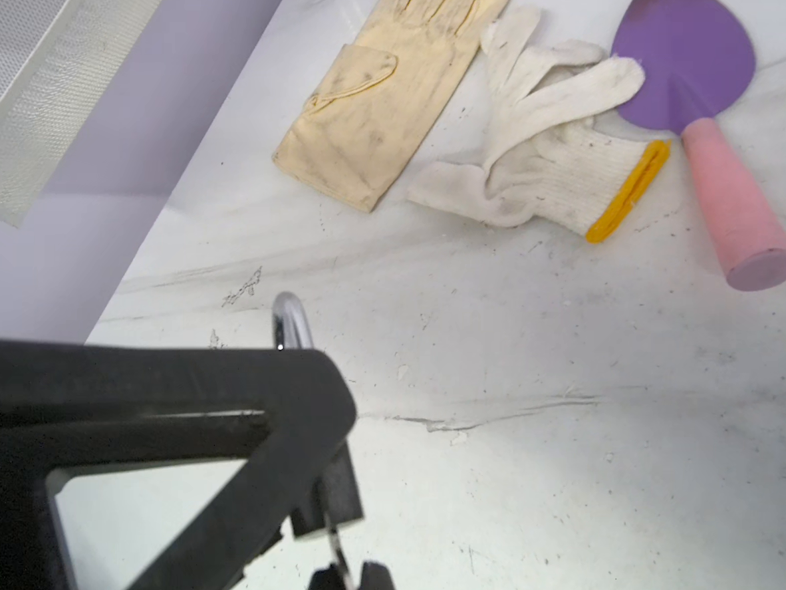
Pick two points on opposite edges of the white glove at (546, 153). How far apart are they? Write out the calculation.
Real span ≈ 13.1 cm
Opposite edges: (512, 225), (598, 46)
Span in pixels = sqrt((598 - 512)^2 + (225 - 46)^2) = 199 px
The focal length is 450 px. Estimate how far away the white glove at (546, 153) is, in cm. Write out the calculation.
Depth = focal length * real span / span in pixels = 450 * 13.1 / 199 = 29.6 cm
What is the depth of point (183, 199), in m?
0.484
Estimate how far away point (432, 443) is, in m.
0.273
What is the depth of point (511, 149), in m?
0.297
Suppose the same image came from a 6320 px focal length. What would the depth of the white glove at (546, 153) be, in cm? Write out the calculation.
Depth = focal length * real span / span in pixels = 6320 * 13.1 / 199 = 416.0 cm
